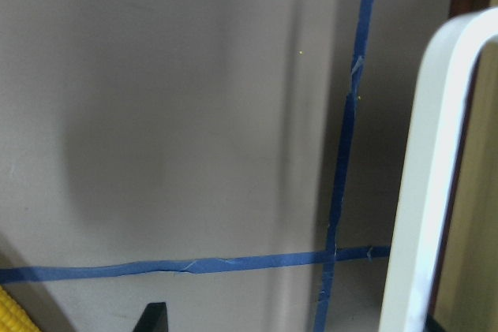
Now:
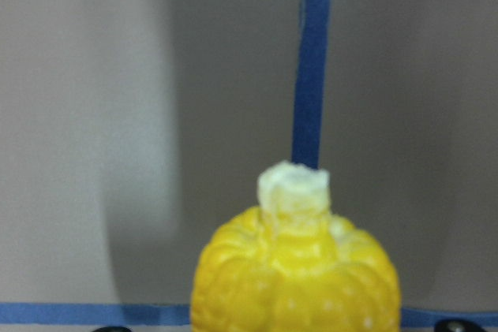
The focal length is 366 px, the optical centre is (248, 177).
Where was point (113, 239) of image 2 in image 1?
out of view
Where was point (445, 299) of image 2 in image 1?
[70, 258]
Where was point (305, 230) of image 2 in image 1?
out of view
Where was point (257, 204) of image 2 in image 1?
out of view
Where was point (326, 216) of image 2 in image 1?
out of view
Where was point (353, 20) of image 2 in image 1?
out of view
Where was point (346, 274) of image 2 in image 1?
out of view
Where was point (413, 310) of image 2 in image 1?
[46, 268]
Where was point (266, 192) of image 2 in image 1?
out of view
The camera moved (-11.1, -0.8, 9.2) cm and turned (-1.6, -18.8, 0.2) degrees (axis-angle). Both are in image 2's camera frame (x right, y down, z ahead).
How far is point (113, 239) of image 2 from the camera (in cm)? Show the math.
In image 1: out of view, so can't triangulate
Estimated depth ≈ 14.0 cm
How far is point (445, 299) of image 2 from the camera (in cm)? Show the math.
In image 1: (70, 258)
Lens distortion: small
Corrected for the turn = (70, 258) rotated by (1.6, 18.8, -0.2) degrees = (203, 241)
Disparity in x = 203 − 445 = -242 px
Pixels from centre = 203 − 248 = -45 px
Depth = (focal length × move right − pixels from centre × move ahead) / disparity = (366 × (-11.1) − (-45) × 9.2) / (-242) = (-4062.6 − (-414)) / (-242) = -3648.6 / (-242) = 15.1 cm
